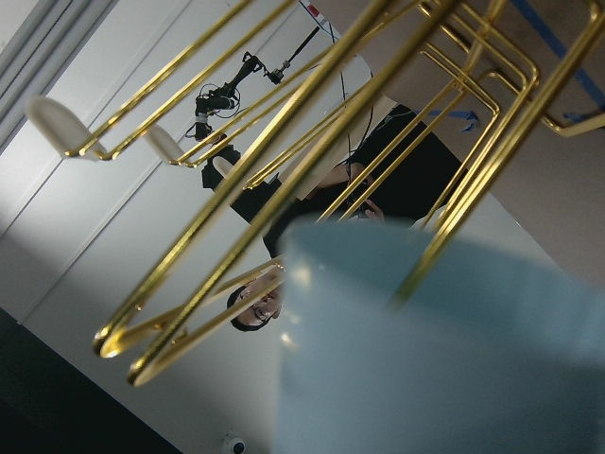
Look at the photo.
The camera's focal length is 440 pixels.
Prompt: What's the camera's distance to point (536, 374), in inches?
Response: 4.0

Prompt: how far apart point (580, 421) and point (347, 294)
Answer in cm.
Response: 6.3

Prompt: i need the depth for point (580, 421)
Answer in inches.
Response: 4.1

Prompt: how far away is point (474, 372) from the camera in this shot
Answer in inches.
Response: 4.0

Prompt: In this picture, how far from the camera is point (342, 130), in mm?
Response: 97

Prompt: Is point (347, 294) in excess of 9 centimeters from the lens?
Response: Yep.

